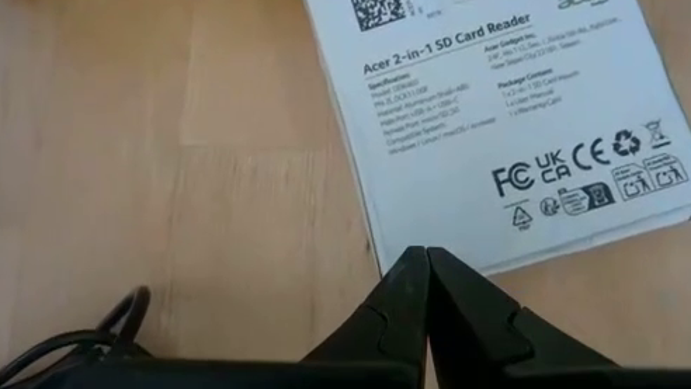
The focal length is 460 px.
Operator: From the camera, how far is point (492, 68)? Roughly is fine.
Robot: 12cm
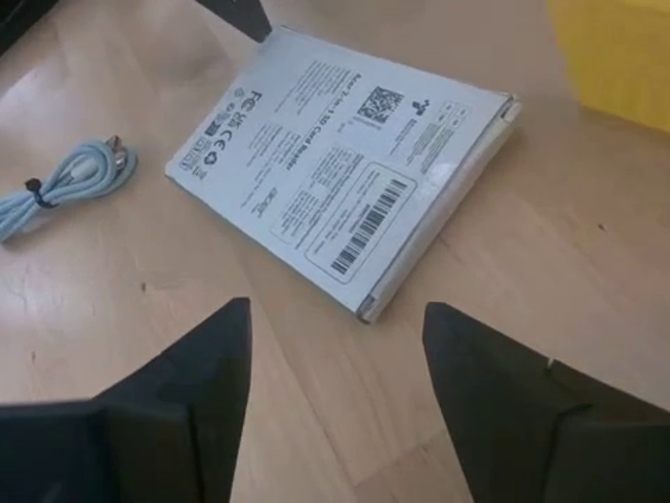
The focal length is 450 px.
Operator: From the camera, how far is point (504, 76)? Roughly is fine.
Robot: 16cm
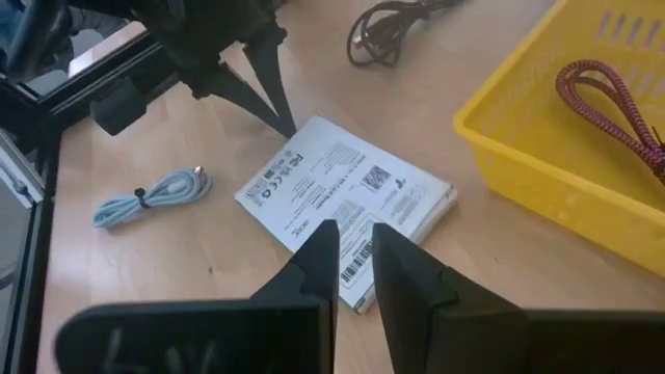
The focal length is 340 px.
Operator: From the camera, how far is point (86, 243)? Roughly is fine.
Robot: 28cm
